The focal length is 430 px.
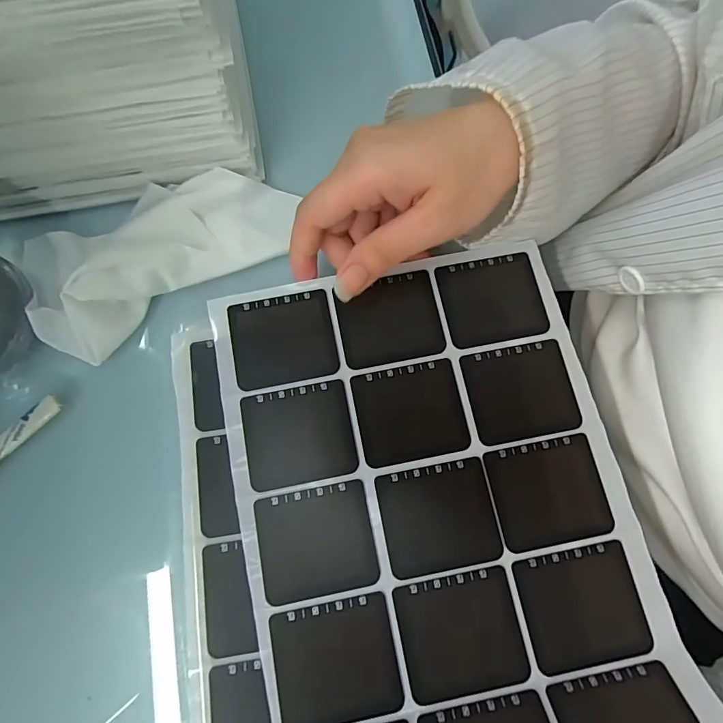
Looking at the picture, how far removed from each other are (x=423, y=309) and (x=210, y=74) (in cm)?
15.9

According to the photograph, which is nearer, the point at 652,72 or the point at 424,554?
the point at 424,554

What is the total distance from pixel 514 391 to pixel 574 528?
0.239 ft

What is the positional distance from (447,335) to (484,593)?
129 mm

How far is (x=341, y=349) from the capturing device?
0.24 metres

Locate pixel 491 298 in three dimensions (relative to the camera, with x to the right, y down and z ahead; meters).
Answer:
(0.073, -0.036, 0.245)

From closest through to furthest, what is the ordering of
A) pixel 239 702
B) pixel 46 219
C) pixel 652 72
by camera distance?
pixel 239 702 → pixel 652 72 → pixel 46 219

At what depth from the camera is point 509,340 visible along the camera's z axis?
0.24m

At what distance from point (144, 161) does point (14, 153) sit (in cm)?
6.3

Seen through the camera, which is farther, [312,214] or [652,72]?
[652,72]

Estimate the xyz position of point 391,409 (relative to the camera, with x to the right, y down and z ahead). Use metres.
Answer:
(0.016, 0.026, 0.230)

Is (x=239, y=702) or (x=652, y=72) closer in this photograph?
(x=239, y=702)

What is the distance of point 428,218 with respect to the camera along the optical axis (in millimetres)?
204

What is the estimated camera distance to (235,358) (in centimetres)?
23.6

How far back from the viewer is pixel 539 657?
0.20 meters

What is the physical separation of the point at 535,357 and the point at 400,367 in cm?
7.4

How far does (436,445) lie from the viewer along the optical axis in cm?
22.5

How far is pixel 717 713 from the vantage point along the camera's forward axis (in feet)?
0.60

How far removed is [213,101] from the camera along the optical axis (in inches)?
8.83

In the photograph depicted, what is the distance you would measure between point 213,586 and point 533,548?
0.512 feet

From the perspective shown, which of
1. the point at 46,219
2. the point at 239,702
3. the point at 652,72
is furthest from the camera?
the point at 46,219

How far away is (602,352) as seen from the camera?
0.30 metres

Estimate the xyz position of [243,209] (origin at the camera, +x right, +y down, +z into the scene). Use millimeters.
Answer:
(-74, -95, 271)
